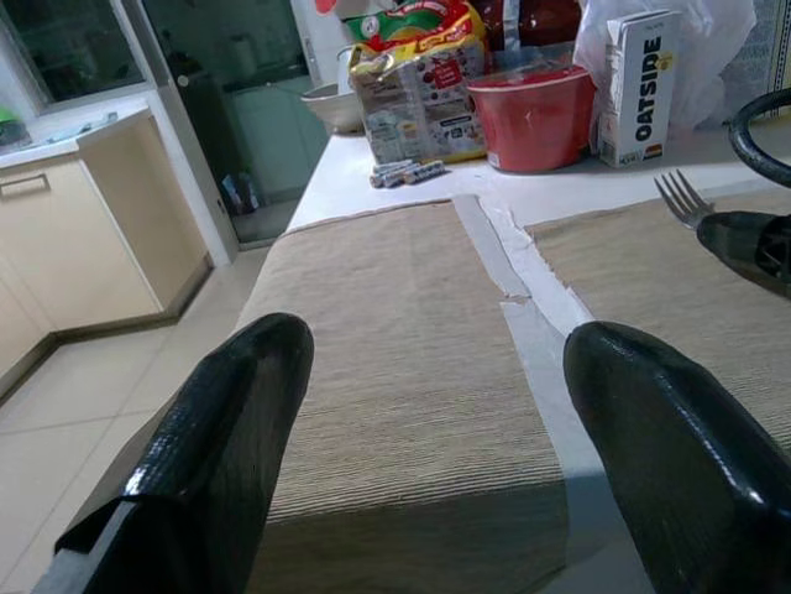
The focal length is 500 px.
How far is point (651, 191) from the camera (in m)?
0.39
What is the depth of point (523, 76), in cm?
46.2
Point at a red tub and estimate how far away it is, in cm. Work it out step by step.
Position in the image: (534, 116)
Opposite edges: (482, 125), (590, 116)
Size in pixels = √((590 - 482)² + (125 - 116)²) = 108 px
Real size ≈ 9.9 cm
Distance = focal length · real size / size in pixels = 500 · 9.9 / 108 = 45.8 cm
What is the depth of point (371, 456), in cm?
21.5
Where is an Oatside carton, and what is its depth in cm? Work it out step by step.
Position in the image: (644, 37)
Opposite edges: (608, 85), (672, 91)
Size in pixels = √((672 - 608)² + (91 - 85)²) = 64 px
Real size ≈ 5.3 cm
Distance = focal length · real size / size in pixels = 500 · 5.3 / 64 = 41.4 cm
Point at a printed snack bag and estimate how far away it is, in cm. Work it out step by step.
Position in the image: (410, 81)
Opposite edges: (353, 82), (466, 80)
Size in pixels = √((466 - 353)² + (82 - 80)²) = 113 px
Real size ≈ 12.3 cm
Distance = focal length · real size / size in pixels = 500 · 12.3 / 113 = 54.4 cm
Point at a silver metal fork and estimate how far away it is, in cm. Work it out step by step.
Position in the image: (682, 198)
Opposite edges: (670, 208), (692, 187)
Size in pixels = √((692 - 670)² + (208 - 187)²) = 30 px
Real size ≈ 2.1 cm
Distance = focal length · real size / size in pixels = 500 · 2.1 / 30 = 35.0 cm
